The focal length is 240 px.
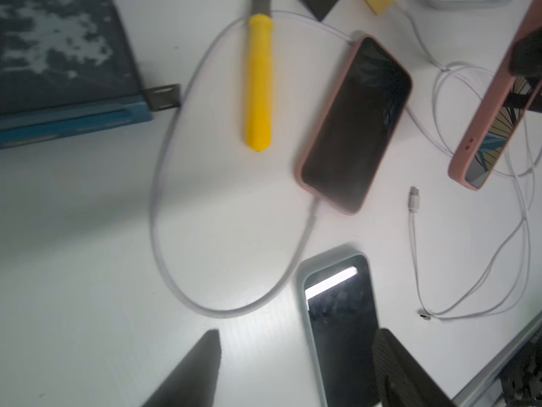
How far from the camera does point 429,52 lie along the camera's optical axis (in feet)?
0.837

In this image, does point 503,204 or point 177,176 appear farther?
point 503,204

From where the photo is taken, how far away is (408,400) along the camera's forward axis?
0.213ft

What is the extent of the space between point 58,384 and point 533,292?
564 millimetres

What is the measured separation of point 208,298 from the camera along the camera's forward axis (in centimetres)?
19.3

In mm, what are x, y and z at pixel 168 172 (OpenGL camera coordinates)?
(-72, 21, -183)

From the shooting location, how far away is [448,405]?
0.184 ft

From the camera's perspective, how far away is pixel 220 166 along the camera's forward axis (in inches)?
7.61

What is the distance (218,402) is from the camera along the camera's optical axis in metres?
0.197

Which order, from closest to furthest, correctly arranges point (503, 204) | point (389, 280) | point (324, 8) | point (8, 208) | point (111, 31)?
point (111, 31)
point (8, 208)
point (324, 8)
point (389, 280)
point (503, 204)

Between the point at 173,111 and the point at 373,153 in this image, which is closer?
the point at 173,111

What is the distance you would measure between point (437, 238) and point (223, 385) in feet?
0.848

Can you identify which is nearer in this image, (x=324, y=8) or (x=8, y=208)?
(x=8, y=208)

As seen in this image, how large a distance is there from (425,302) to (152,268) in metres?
0.279

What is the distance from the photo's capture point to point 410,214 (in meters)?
0.253

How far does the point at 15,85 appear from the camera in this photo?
4.80 inches

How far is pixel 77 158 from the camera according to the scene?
167 millimetres

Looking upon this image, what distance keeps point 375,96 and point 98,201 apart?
234 mm

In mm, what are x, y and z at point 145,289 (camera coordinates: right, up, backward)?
(-86, -55, -180)

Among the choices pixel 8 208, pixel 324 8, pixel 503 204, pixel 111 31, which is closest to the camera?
pixel 111 31

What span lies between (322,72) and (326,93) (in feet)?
0.057

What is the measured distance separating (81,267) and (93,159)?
0.214 feet

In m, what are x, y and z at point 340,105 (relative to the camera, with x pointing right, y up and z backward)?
(0.063, 0.081, -0.210)
